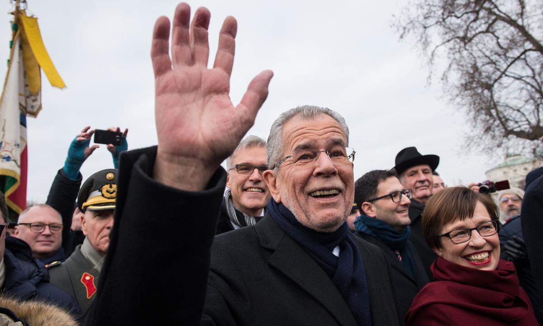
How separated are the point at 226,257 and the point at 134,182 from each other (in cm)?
88

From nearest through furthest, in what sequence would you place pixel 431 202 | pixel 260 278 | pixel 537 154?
1. pixel 260 278
2. pixel 431 202
3. pixel 537 154

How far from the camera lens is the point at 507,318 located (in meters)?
2.37

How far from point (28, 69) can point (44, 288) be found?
13.1 ft

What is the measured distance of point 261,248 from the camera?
193 cm

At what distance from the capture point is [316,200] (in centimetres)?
208

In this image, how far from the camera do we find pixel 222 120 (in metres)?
1.15

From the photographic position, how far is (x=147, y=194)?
959mm

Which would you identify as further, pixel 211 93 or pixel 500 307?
pixel 500 307

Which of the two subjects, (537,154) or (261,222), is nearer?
(261,222)

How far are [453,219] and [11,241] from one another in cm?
293

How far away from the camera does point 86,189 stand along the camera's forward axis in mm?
3102

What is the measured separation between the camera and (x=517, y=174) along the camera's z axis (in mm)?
49125

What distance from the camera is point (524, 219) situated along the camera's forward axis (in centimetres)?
254

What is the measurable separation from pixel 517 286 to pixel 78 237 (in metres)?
4.32

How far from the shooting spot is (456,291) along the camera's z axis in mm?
2459

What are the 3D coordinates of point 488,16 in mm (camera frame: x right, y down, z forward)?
(5669, -3844, 10742)

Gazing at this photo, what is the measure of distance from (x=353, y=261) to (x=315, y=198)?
1.19ft

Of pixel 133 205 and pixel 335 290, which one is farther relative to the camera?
pixel 335 290

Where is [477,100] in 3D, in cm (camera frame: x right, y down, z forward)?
(574, -175, 1143)

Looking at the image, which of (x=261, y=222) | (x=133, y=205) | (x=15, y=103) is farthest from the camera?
(x=15, y=103)

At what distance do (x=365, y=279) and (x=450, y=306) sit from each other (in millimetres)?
745

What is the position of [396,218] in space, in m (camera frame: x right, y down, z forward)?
(1.15, 0.50, 3.76)
